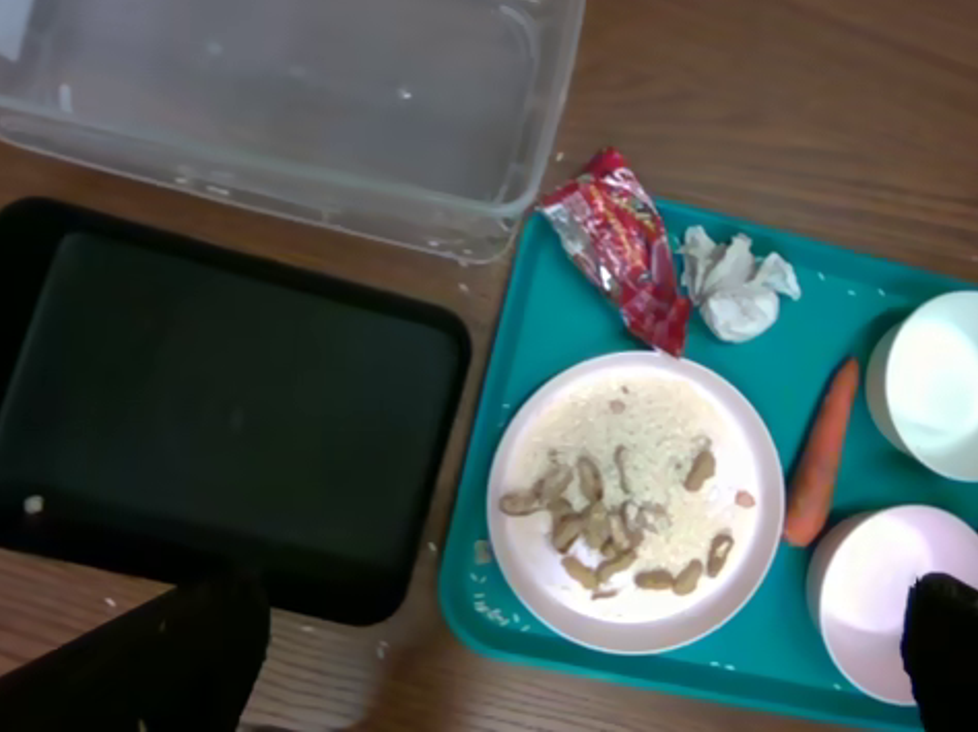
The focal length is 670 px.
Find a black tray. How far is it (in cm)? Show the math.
Location: (215, 403)
Edge pixels: (146, 577), (233, 252)
Span in the image = √((233 - 146)² + (577 - 252)²) = 336 px
True span ≈ 20.0 cm
Depth = focal length × true span / span in the image = 670 × 20.0 / 336 = 39.9 cm
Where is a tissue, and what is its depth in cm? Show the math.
Location: (737, 285)
Edge pixels: (685, 233), (774, 322)
Span in the image = √((774 - 685)² + (322 - 233)²) = 126 px
True span ≈ 8.1 cm
Depth = focal length × true span / span in the image = 670 × 8.1 / 126 = 43.1 cm
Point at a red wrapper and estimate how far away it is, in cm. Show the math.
Location: (617, 250)
Edge pixels: (576, 178), (684, 331)
Span in the image = √((684 - 576)² + (331 - 178)²) = 187 px
True span ≈ 11.6 cm
Depth = focal length × true span / span in the image = 670 × 11.6 / 187 = 41.6 cm
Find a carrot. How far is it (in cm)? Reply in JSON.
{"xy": [822, 454], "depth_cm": 42.9}
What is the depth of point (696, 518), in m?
0.430
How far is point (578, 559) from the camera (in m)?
0.418
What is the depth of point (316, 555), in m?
0.407
